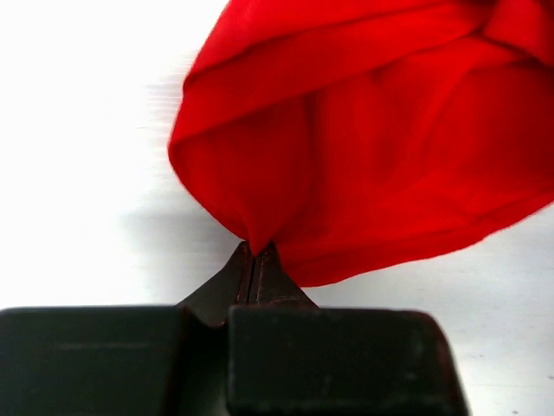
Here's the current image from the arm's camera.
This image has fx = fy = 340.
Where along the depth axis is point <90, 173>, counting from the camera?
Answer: It's 137 millimetres away.
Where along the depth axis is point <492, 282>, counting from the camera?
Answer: It's 166 millimetres away.
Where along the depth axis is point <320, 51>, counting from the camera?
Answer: It's 109 millimetres away.
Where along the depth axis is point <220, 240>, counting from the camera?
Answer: It's 152 millimetres away.
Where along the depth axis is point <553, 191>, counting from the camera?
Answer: It's 135 millimetres away.
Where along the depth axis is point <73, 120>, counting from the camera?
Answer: It's 127 millimetres away.
